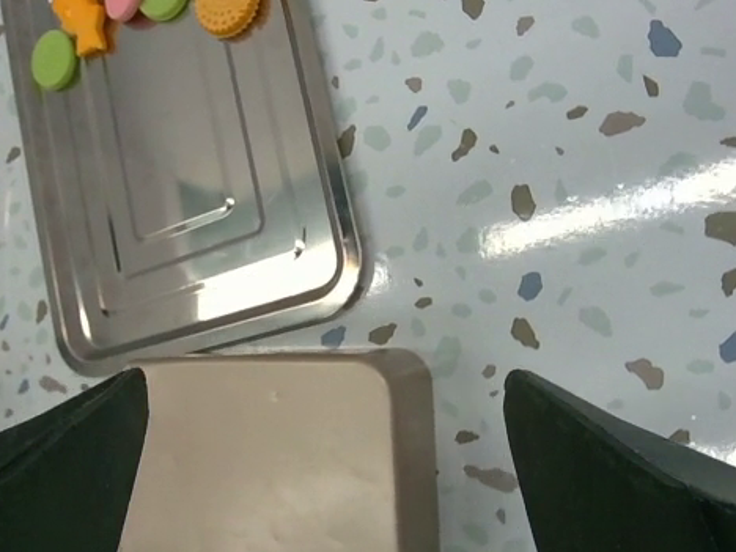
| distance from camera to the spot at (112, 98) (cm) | 46.0 |
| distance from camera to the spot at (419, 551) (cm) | 31.3 |
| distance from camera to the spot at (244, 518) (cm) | 32.4 |
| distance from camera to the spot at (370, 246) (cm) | 37.6 |
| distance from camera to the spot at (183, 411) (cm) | 34.3 |
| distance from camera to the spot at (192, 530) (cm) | 33.6 |
